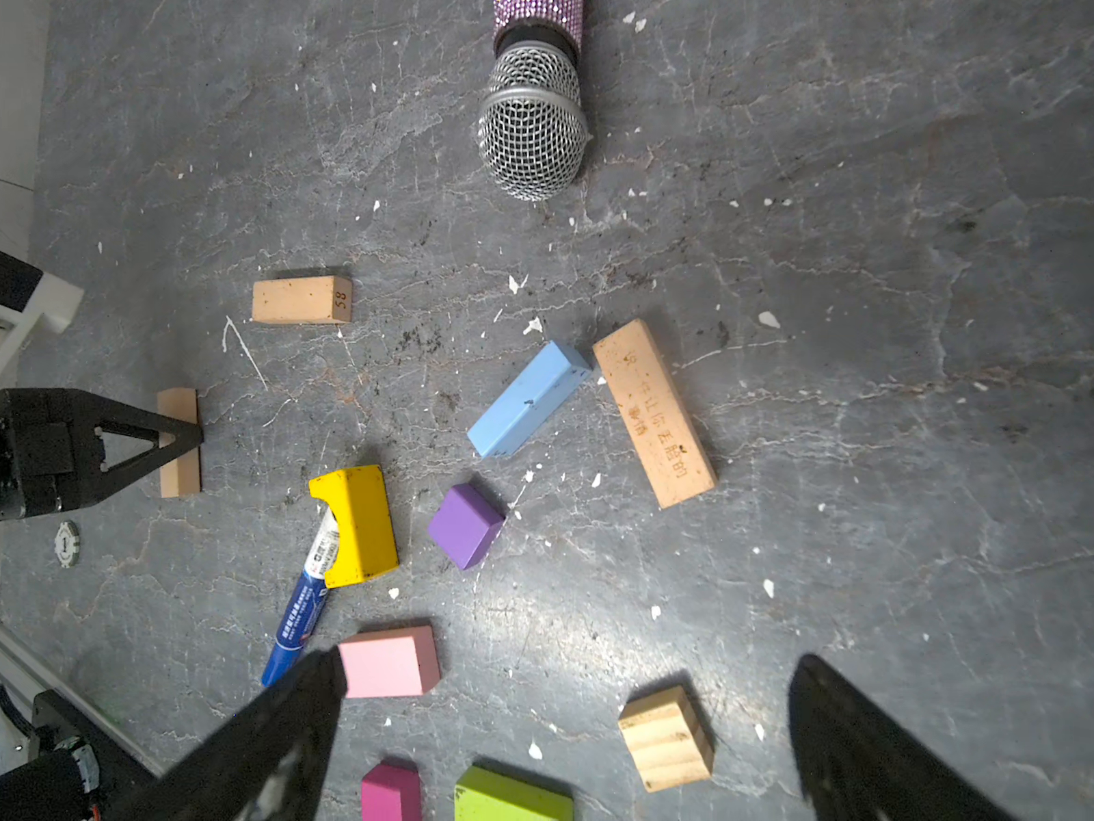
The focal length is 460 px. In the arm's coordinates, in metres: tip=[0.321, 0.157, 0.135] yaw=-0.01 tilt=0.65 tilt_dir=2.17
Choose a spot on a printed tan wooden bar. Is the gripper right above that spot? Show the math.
Printed tan wooden bar: at (658, 423)
Spot straight below the gripper: (671, 544)
Error right in the picture ≈ -0.002 m
Error up in the picture ≈ 0.051 m
Picture right, in the arm's axes = (cos(yaw), sin(yaw)) = (cos(-0.01), sin(-0.01)) = (1.000, -0.010)
Picture up, in the arm's axes = (-sin(yaw), cos(yaw)) = (0.010, 1.000)
Move = error right × picture right + error up × picture up = -0.002 × (1.000, -0.010) + 0.051 × (0.010, 1.000) = (-0.001, 0.051) m
Target = tip + move = (0.321, 0.157) + (-0.001, 0.051) = (0.320, 0.208) m
Length of the move = √((-0.001)² + 0.051²) = 0.051 m
Lined up (within 0.02 m)? 0.051 ≥ 0.02, so no
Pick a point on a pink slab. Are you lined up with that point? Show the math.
Pink slab: at (390, 659)
Spot straight below the gripper: (671, 544)
Error right in the picture ≈ -0.152 m
Error up in the picture ≈ -0.068 m
Picture right, in the arm's axes = (cos(yaw), sin(yaw)) = (cos(-0.01), sin(-0.01)) = (1.000, -0.010)
Picture up, in the arm's axes = (-sin(yaw), cos(yaw)) = (0.010, 1.000)
Move = error right × picture right + error up × picture up = -0.152 × (1.000, -0.010) + (-0.068) × (0.010, 1.000) = (-0.153, -0.066) m
Target = tip + move = (0.321, 0.157) + (-0.153, -0.066) = (0.168, 0.091) m
Length of the move = √((-0.153)² + (-0.066)²) = 0.167 m
Lined up (within 0.02 m)? 0.167 ≥ 0.02, so no
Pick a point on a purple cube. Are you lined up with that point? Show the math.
Purple cube: at (467, 523)
Spot straight below the gripper: (671, 544)
Error right in the picture ≈ -0.100 m
Error up in the picture ≈ 0.005 m
Picture right, in the arm's axes = (cos(yaw), sin(yaw)) = (cos(-0.01), sin(-0.01)) = (1.000, -0.010)
Picture up, in the arm's axes = (-sin(yaw), cos(yaw)) = (0.010, 1.000)
Move = error right × picture right + error up × picture up = -0.100 × (1.000, -0.010) + 0.005 × (0.010, 1.000) = (-0.100, 0.006) m
Target = tip + move = (0.321, 0.157) + (-0.100, 0.006) = (0.221, 0.163) m
Length of the move = √((-0.100)² + 0.006²) = 0.100 m
Lined up (within 0.02 m)? 0.100 ≥ 0.02, so no
